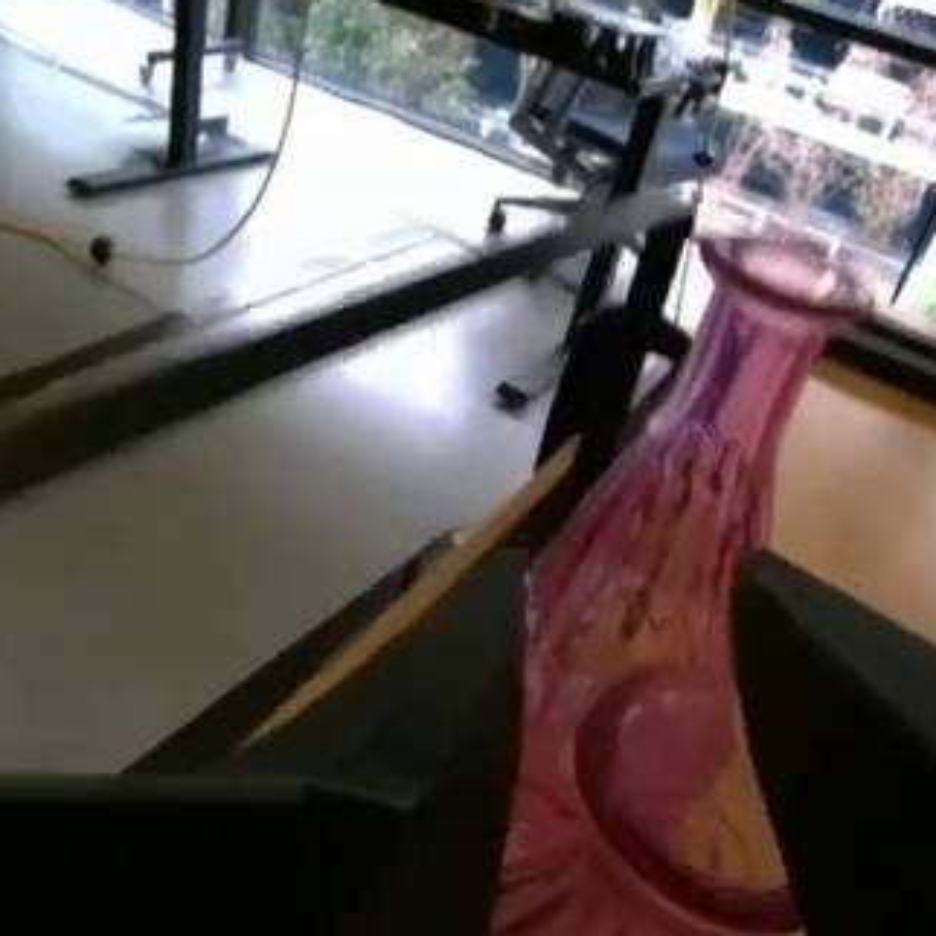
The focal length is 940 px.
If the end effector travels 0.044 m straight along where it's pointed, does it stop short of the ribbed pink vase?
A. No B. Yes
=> B
